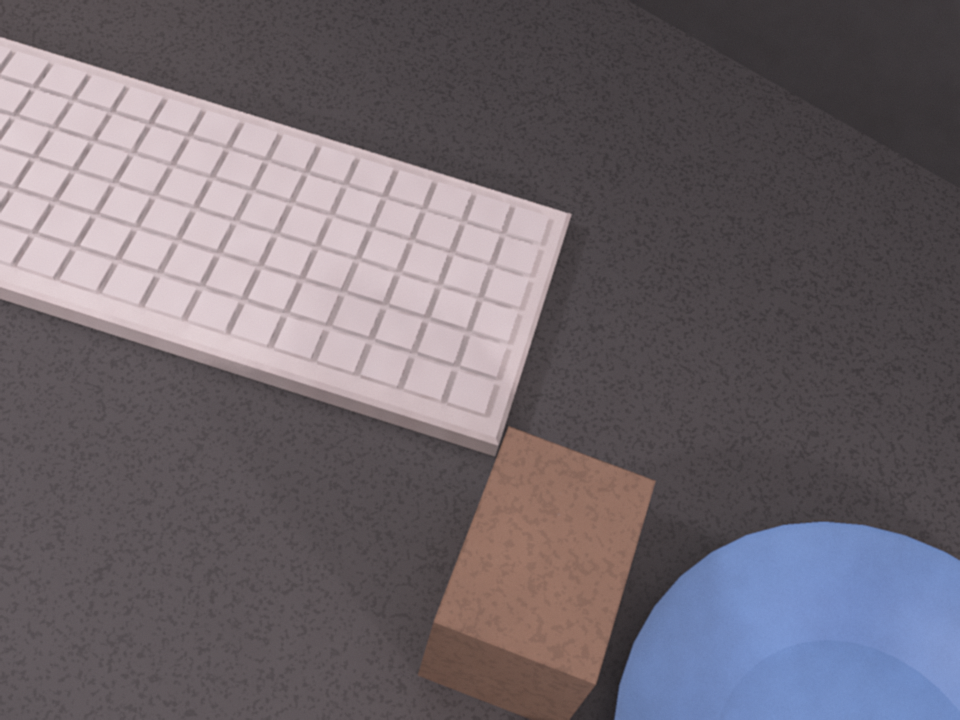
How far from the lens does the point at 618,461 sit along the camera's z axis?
502 millimetres

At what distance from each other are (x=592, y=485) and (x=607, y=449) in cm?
8.2

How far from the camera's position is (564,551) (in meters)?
0.409

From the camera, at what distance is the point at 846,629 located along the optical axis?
470mm

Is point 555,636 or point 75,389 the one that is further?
point 75,389

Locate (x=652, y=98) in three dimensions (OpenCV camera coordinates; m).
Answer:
(0.091, -0.138, 0.618)

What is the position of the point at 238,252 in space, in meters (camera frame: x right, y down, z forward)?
(-0.105, -0.047, 0.512)

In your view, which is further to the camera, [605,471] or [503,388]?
[503,388]

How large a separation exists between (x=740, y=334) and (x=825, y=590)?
0.425 ft

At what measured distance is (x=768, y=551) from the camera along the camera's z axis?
0.466 meters

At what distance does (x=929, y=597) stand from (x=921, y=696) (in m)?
0.039

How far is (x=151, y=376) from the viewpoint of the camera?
0.494m

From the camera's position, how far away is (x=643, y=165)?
23.33 inches

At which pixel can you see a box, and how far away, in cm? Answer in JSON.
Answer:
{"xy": [538, 579], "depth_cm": 40.3}

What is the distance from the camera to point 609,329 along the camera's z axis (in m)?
0.537

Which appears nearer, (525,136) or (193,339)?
(193,339)

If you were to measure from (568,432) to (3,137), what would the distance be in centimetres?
28.5

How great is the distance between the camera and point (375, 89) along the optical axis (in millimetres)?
595
